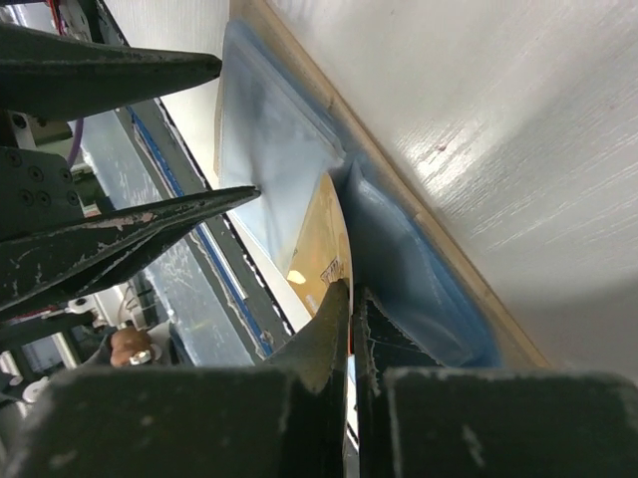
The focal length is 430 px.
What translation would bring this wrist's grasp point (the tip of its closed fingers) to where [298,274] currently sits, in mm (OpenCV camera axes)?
(-20, -3, 32)

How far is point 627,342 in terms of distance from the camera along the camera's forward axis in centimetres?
7.9

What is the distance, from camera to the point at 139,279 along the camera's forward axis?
801 mm

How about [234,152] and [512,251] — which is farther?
[234,152]

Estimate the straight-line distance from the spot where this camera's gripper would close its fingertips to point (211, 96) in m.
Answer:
0.121

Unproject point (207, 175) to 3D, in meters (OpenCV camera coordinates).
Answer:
(-0.067, -0.038, 0.268)

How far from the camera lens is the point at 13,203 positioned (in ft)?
0.539

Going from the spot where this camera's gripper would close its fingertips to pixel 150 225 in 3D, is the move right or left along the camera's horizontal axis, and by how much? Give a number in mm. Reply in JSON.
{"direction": "left", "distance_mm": 69}

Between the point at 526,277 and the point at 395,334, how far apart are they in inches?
1.29

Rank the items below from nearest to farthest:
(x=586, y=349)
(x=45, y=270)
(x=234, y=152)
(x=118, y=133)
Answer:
(x=586, y=349)
(x=45, y=270)
(x=234, y=152)
(x=118, y=133)

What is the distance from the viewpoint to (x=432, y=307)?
11.8 cm

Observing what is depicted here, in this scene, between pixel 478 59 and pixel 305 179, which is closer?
pixel 478 59

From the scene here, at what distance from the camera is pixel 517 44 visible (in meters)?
0.075

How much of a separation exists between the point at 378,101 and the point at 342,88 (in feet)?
0.051

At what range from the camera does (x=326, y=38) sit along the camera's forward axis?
12.1cm

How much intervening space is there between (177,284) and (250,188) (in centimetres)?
38.4

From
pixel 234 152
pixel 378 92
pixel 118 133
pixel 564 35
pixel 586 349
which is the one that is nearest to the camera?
pixel 564 35

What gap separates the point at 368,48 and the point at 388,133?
2.2 cm

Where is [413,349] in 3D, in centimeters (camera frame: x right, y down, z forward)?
(1.9, 2.2, 8.6)

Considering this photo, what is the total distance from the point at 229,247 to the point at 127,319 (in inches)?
31.75

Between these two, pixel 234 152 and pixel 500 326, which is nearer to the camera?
pixel 500 326

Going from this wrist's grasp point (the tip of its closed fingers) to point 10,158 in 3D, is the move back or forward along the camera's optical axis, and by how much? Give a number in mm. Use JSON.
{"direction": "forward", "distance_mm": 21}

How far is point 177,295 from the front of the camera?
1.841 feet

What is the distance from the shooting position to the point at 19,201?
16.7 centimetres

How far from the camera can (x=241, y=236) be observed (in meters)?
0.260

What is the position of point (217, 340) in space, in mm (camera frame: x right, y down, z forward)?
(-101, 102, 444)

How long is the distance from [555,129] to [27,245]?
0.142 m
